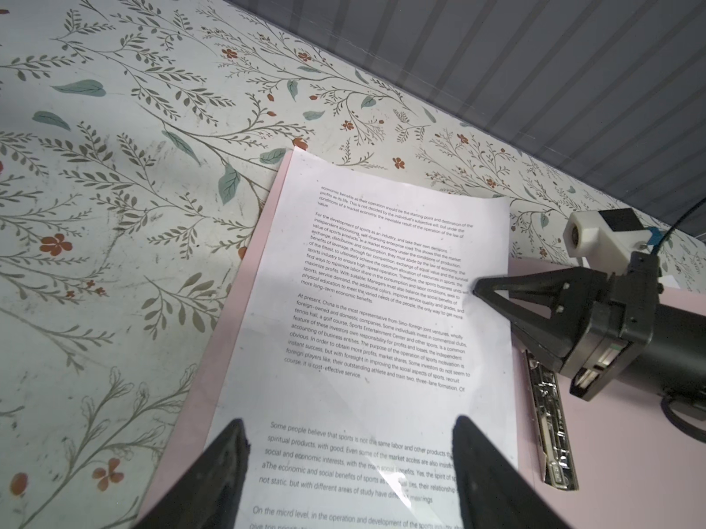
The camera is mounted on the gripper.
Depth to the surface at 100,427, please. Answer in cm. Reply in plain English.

The camera sees the surface at 100,427 at a depth of 15.0 centimeters.

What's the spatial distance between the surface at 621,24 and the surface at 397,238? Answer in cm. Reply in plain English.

Measured in 3D, the distance from the surface at 621,24 to the surface at 397,238 is 41.0 centimeters.

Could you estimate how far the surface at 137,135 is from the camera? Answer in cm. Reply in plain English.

The surface at 137,135 has a depth from the camera of 23.2 centimeters.

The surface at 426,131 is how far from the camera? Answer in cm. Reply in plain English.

In this image, the depth of the surface at 426,131 is roughly 40.2 centimeters.

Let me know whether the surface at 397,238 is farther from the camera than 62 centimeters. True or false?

false

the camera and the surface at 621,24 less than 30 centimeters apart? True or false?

false

